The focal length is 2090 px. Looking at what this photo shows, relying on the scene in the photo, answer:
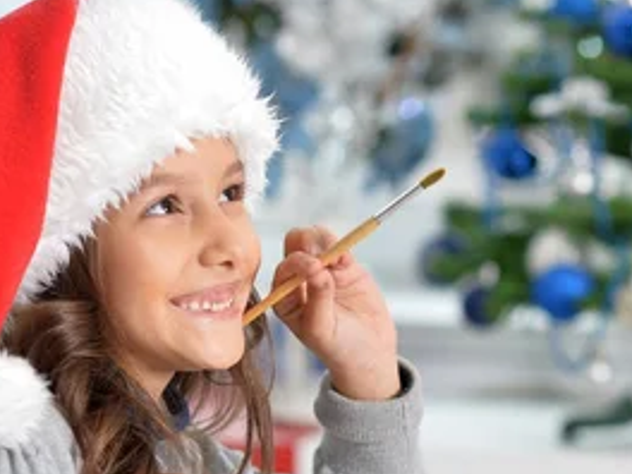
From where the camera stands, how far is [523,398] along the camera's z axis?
3157 millimetres

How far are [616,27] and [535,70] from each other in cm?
23

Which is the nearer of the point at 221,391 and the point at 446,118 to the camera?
the point at 221,391

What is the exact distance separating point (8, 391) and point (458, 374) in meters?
2.09

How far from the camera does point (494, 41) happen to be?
312 cm

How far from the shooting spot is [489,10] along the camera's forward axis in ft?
10.2

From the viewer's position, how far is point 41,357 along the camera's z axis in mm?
1332

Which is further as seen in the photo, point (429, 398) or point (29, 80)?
point (429, 398)

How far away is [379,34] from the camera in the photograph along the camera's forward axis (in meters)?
3.00

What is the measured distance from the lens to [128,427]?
1323 mm

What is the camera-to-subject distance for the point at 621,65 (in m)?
2.69

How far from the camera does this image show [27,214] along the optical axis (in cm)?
123

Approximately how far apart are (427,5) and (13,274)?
1.87 m

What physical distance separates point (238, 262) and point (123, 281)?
0.24ft

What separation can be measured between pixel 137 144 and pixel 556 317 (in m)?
1.44

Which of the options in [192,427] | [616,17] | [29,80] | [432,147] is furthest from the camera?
[432,147]

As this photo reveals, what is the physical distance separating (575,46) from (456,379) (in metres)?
0.67

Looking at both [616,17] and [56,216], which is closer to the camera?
[56,216]

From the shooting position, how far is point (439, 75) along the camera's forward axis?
3.12 metres

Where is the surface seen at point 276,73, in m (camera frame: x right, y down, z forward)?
(-0.06, -0.24, 3.08)

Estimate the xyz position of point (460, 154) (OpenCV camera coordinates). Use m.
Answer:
(0.23, -0.13, 3.32)

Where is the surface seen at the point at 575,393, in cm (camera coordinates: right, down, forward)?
(36, 22, 289)

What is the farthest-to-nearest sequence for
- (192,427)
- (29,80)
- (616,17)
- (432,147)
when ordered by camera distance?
(432,147)
(616,17)
(192,427)
(29,80)
